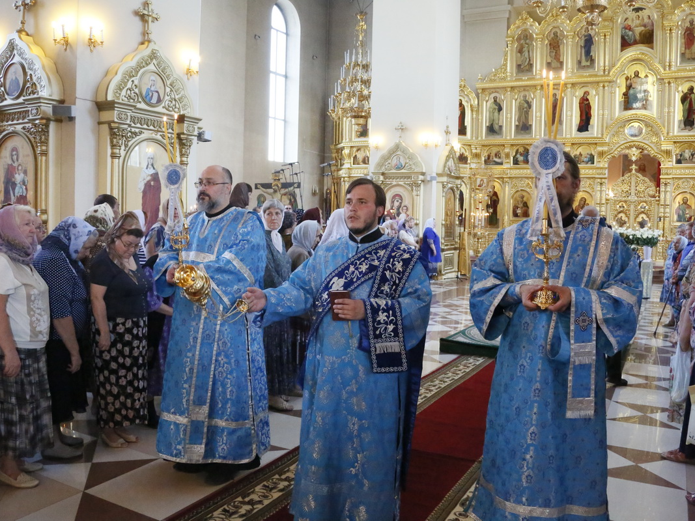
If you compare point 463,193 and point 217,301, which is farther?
point 463,193

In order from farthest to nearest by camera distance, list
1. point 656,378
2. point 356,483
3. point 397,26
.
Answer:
point 397,26 → point 656,378 → point 356,483

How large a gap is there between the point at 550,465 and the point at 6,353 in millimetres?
2819

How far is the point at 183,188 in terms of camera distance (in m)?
9.95

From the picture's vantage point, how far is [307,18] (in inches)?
826

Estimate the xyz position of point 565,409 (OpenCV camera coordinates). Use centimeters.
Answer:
(91, 62, 263)

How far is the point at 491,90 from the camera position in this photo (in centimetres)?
2210

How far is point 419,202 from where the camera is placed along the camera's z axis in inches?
680

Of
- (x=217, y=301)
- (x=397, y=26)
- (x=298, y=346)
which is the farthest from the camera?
(x=397, y=26)

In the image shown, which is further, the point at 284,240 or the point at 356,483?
the point at 284,240

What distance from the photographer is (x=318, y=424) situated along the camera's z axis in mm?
2767

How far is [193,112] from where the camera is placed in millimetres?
10390

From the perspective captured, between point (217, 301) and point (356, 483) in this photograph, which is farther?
point (217, 301)

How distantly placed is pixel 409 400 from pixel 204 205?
5.45 ft

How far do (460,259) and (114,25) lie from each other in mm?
12295

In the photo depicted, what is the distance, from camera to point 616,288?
264 cm

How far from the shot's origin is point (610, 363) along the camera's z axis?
20.8 feet

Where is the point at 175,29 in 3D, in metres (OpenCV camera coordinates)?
(-2.78, -3.73, 10.02)

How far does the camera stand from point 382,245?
2901 millimetres

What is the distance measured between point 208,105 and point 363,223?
14802mm

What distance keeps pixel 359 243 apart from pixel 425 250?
37.4 feet

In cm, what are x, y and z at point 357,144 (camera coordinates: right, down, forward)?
(31, -375, 2025)

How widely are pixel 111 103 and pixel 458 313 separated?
6372mm
